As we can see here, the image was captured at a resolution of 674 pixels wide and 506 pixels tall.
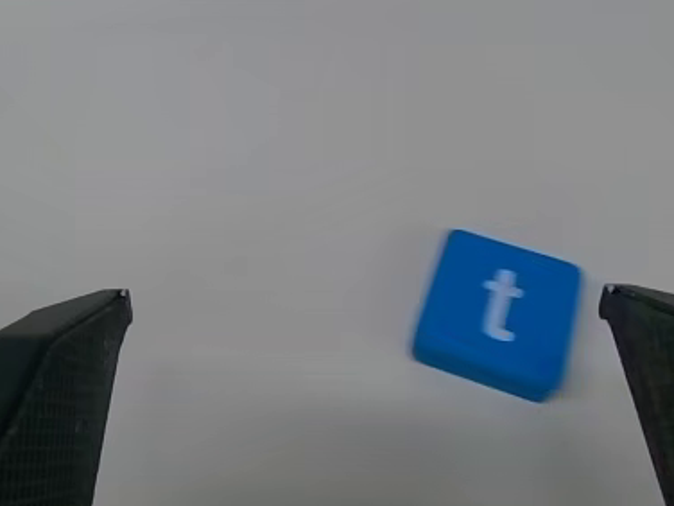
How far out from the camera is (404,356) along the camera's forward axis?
16.5 centimetres

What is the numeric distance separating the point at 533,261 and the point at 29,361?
0.437ft

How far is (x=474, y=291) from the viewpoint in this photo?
0.17 meters

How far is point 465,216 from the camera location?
190 millimetres

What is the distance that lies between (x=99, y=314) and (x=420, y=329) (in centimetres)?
8.8

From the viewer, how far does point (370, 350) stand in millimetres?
164

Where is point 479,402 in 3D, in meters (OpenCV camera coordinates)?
(0.031, 0.033, 0.159)

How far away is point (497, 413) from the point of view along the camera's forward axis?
0.16 metres

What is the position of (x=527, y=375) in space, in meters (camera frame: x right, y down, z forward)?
(0.042, 0.027, 0.158)

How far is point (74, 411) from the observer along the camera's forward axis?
0.08m

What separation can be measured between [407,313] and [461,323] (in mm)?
15

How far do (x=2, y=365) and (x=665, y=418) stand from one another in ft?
0.26

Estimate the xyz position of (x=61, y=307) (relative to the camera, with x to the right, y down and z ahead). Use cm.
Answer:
(-3.6, 0.7, 9.1)

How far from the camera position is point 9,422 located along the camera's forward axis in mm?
63

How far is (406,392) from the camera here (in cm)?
15.8

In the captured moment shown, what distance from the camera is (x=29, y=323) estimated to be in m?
0.08
